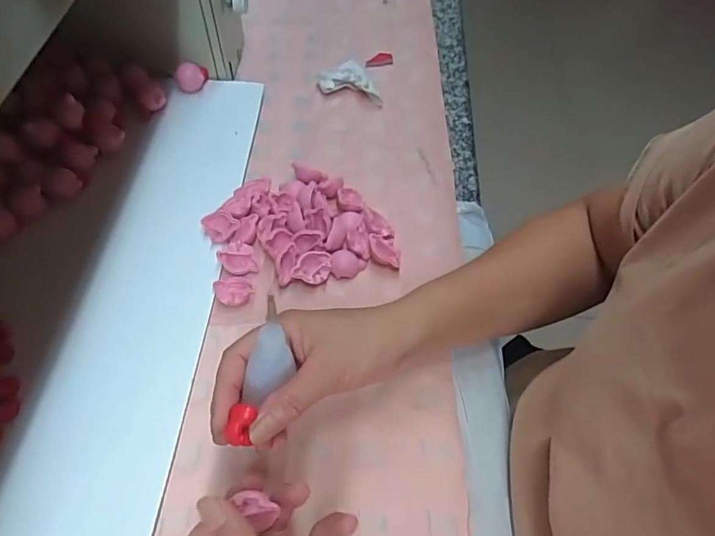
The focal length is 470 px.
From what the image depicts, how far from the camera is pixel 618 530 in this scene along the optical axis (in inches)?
8.76

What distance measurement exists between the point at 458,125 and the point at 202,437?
42.3 cm

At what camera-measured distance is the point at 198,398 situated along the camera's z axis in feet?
1.173

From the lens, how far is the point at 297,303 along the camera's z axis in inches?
16.13

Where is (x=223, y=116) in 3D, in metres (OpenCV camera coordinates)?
(-0.152, -0.170, 0.529)

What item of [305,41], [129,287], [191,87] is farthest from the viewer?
[305,41]

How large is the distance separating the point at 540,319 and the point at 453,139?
0.244 m

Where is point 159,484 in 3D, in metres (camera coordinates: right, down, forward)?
(-0.146, 0.159, 0.332)

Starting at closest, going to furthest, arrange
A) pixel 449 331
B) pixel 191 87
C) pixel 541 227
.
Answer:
pixel 449 331 → pixel 541 227 → pixel 191 87

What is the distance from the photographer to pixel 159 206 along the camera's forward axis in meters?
0.476

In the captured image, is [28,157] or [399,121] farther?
[399,121]

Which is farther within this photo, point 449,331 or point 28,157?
point 28,157

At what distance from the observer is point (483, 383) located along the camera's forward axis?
37.6 cm

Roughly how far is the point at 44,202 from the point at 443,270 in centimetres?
37.5

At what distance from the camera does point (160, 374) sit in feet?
1.283

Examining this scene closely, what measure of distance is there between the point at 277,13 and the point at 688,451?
709mm

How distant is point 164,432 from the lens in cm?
35.9

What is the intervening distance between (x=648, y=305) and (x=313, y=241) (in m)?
0.261

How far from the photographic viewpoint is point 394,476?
32.8 centimetres

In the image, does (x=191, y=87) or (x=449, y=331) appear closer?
(x=449, y=331)

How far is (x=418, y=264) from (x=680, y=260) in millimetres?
210

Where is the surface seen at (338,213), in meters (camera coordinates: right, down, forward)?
(-0.019, -0.051, 0.454)

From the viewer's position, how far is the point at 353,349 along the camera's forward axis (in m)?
0.288
